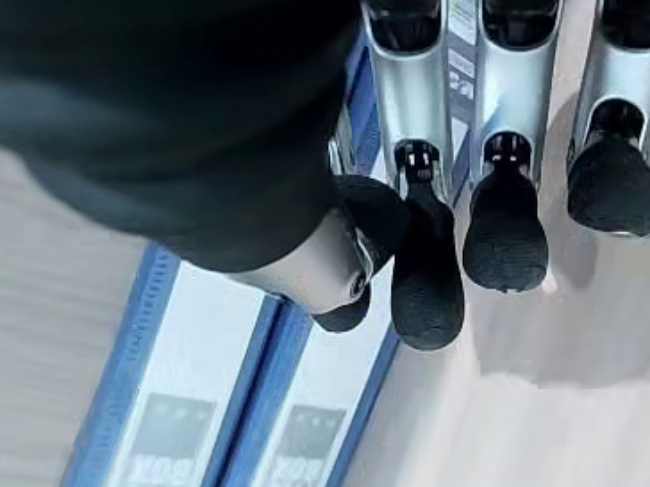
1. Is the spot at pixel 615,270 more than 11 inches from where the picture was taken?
No
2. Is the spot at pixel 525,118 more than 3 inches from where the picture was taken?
Yes
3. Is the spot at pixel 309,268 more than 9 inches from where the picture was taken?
No
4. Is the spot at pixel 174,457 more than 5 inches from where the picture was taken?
Yes
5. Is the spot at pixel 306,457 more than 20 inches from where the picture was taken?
No
